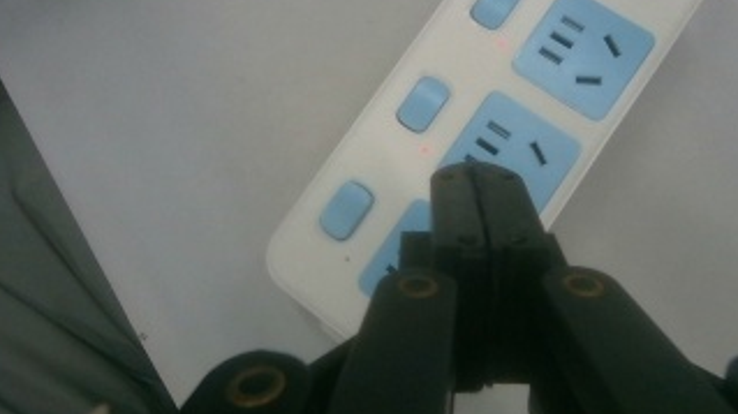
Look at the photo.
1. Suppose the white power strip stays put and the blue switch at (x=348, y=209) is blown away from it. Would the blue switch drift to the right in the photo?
no
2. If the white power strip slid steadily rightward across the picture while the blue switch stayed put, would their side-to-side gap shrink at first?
no
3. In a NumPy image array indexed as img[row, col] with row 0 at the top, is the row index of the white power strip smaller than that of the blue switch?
yes
